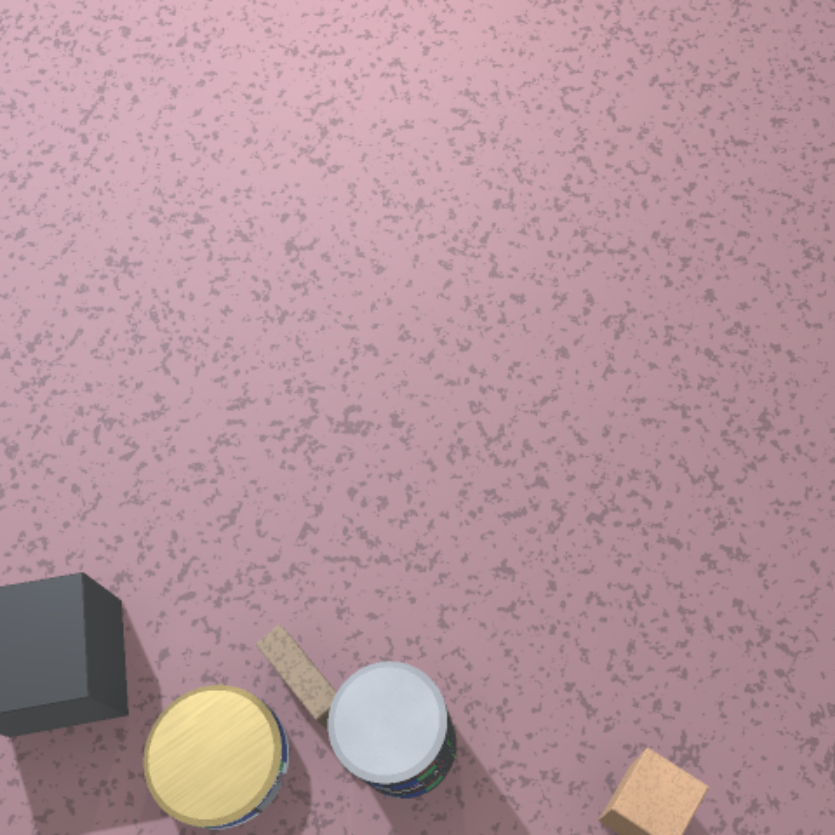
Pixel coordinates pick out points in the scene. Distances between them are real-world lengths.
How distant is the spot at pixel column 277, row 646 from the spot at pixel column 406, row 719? 5.0 in
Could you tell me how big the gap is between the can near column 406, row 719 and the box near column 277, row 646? 0.4 in
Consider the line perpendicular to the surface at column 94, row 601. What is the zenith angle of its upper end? 90°
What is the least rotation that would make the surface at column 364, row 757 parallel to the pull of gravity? 89°
